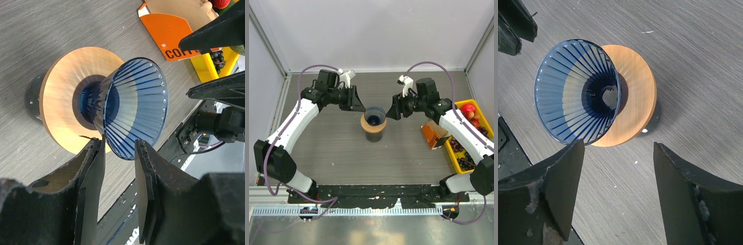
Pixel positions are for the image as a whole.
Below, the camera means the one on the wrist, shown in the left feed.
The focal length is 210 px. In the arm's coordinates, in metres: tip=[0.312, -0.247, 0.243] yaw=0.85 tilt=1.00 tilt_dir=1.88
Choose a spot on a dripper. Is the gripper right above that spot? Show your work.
Dripper: at (135, 108)
Where the gripper would land: (68, 129)
Gap right in the picture ≈ 0.069 m
Gap up in the picture ≈ 0.021 m
Picture right, in the arm's axes = (cos(yaw), sin(yaw)) = (cos(0.85), sin(0.85)) = (0.660, 0.751)
Picture up, in the arm's axes = (-sin(yaw), cos(yaw)) = (-0.751, 0.660)
Move = gap right × picture right + gap up × picture up = 0.069 × (0.660, 0.751) + 0.021 × (-0.751, 0.660) = (0.030, 0.066) m
Target = tip + move = (0.312, -0.247) + (0.030, 0.066) = (0.342, -0.181) m
Length of the move = √(0.030² + 0.066²) = 0.072 m
Lined up (within 0.02 m)? 0.072 ≥ 0.02, so no
